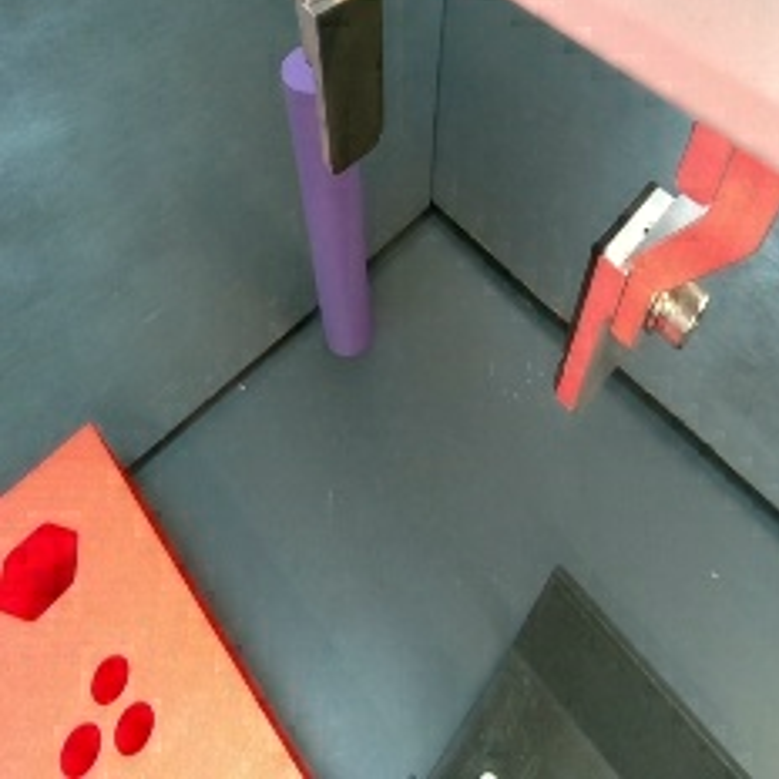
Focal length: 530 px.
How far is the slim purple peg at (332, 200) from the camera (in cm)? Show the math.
Actual size ≈ 3.3 cm
Edges: (302, 206), (362, 196)
Size in pixels = √((362 − 302)² + (206 − 196)²) = 61 px
Depth = focal length × actual size / size in pixels = 530 × 3.3 / 61 = 28.7 cm
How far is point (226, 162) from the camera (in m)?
0.333
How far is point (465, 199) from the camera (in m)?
0.398
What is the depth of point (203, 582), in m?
0.287
